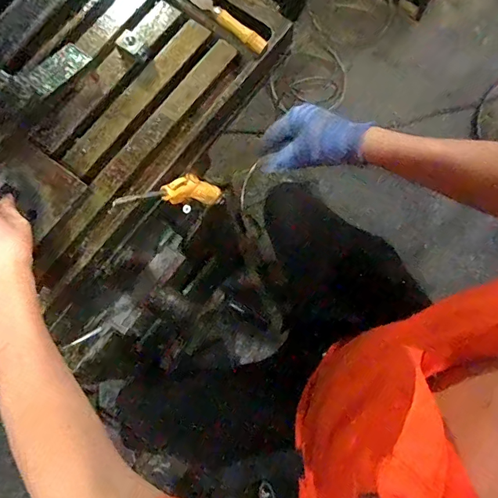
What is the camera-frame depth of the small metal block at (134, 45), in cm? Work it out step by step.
Opposite edges: (116, 47), (149, 47)
True size across the line of sight ~ 4.0 cm
Size in the image = 149 - 116 = 33 px
Focal length ~ 410 px
Distance from the camera = focal length * true size / size in the image = 410 * 4.0 / 33 = 49.7 cm
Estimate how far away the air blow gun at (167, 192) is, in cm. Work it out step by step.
Opposite edges: (113, 200), (222, 198)
True size across the line of sight ~ 13.7 cm
Size in the image = sqrt((222 - 113)**2 + (200 - 198)**2) = 109 px
Distance from the camera = focal length * true size / size in the image = 410 * 13.7 / 109 = 51.5 cm
